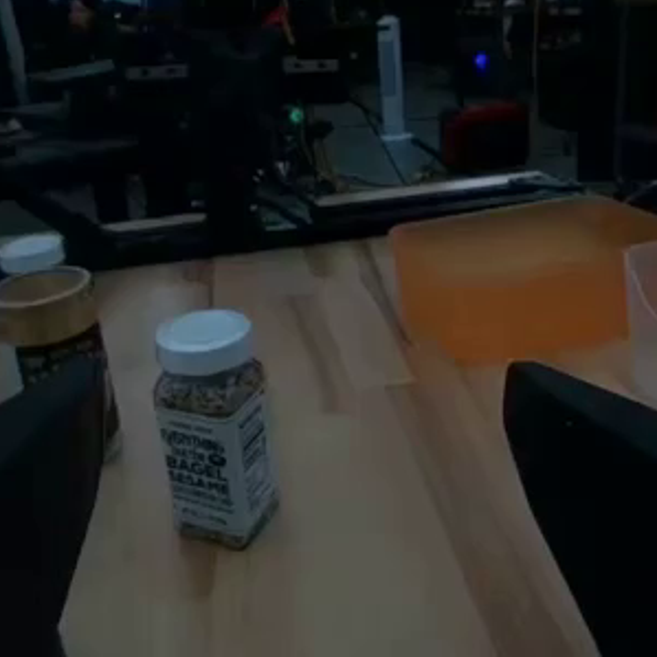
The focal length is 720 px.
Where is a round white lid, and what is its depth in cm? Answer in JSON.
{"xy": [207, 337], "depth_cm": 32.5}
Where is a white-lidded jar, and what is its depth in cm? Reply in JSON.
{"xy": [212, 416], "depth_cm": 32.1}
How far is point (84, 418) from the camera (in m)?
0.094
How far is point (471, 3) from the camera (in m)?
3.943
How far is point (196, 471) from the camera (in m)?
0.337
